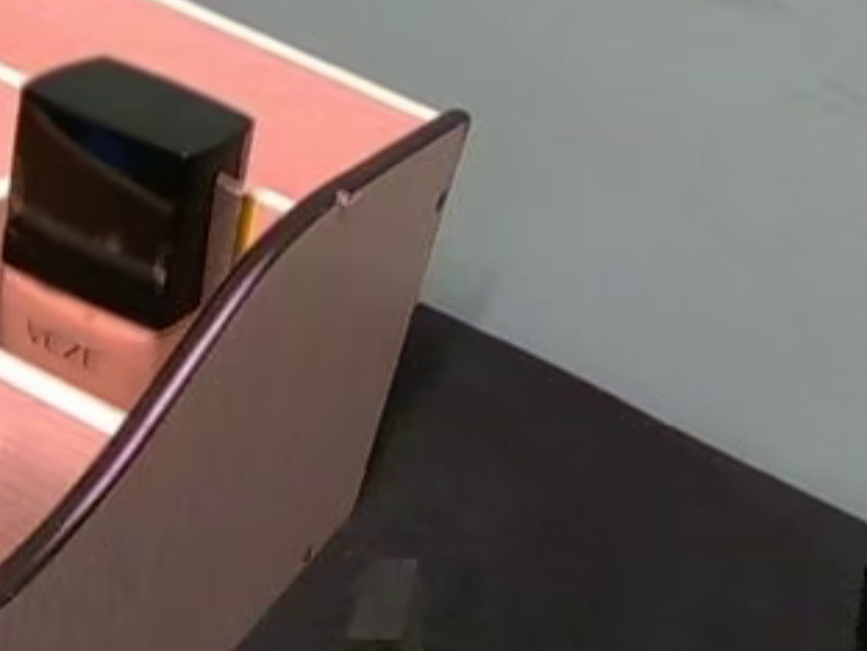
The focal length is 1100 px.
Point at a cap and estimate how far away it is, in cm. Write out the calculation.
Position in the image: (126, 157)
Edge pixels: (103, 307), (144, 74)
Span in the image = √((144 − 103)² + (307 − 74)²) = 237 px
Real span ≈ 4.7 cm
Depth = focal length × real span / span in the image = 1100 × 4.7 / 237 = 21.8 cm
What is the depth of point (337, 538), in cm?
32.8
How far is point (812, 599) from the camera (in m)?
0.37
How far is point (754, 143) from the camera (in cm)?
40.7
